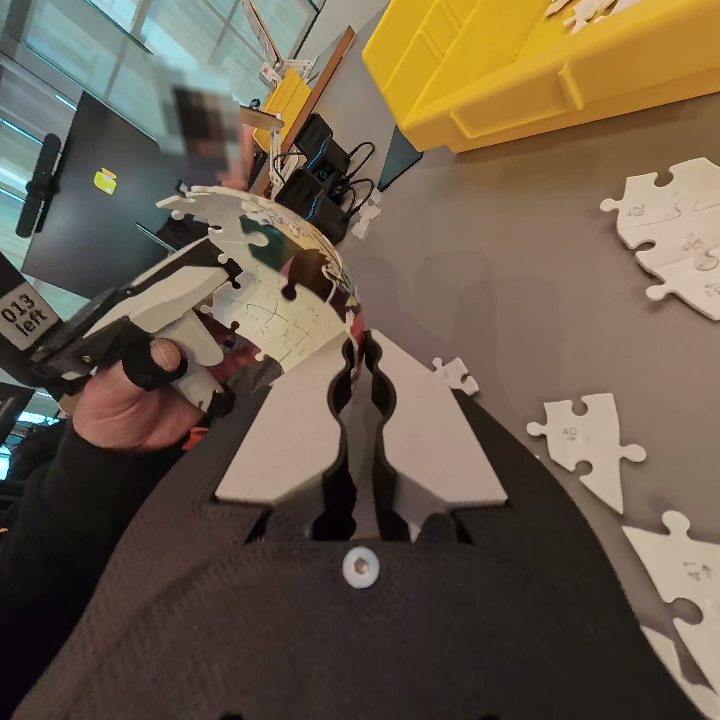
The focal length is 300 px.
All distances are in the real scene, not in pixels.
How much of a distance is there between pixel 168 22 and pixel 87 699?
5.09 meters

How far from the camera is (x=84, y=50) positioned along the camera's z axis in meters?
2.97

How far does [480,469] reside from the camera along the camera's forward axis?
70mm

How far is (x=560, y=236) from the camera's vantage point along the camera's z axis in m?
0.16

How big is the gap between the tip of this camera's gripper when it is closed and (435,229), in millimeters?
143

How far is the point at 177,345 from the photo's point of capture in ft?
0.63

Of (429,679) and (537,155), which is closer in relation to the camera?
(429,679)

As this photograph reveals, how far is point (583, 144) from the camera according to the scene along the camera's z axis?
0.17m

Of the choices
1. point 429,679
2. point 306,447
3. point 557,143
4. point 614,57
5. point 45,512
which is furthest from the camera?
point 45,512

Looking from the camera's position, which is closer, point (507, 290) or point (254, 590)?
point (254, 590)

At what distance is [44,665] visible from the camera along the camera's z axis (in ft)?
0.69

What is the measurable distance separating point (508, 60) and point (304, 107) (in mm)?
1282

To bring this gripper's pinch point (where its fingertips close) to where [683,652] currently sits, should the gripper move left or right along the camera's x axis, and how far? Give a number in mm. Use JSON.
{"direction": "right", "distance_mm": 85}

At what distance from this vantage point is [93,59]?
301.1 centimetres

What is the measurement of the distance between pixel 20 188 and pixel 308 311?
16.895 ft

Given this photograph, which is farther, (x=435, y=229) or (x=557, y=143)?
(x=435, y=229)

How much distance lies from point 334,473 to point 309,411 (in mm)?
21

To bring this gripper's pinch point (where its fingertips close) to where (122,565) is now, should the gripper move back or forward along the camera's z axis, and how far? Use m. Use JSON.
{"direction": "back", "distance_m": 0.099}

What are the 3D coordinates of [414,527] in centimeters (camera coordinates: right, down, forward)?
(1.4, 4.2, 7.5)

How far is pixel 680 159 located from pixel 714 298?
7.3 cm

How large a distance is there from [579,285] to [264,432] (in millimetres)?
151

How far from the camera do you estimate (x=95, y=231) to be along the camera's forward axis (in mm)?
2713

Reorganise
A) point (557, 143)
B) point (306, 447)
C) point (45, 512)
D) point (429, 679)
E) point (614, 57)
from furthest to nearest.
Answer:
point (45, 512)
point (557, 143)
point (614, 57)
point (306, 447)
point (429, 679)

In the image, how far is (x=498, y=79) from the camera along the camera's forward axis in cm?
16.4

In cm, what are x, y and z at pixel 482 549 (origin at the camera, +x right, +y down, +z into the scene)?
(2.2, 3.5, 5.5)

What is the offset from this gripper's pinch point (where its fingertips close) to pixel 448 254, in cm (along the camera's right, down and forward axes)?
(6.4, -6.2, 6.8)

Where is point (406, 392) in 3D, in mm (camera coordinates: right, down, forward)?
(14, 10, 94)
